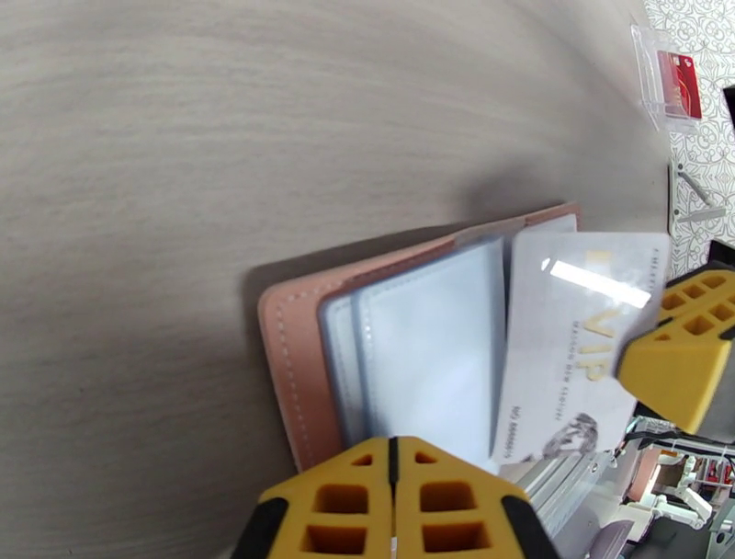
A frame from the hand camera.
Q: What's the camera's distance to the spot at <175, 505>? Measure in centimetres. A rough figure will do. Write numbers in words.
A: Seven centimetres.
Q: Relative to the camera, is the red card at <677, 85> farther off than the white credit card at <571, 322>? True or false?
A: True.
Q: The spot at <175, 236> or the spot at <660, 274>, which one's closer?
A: The spot at <175, 236>.
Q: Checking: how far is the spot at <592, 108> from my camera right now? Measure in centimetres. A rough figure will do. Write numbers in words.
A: Twenty centimetres.
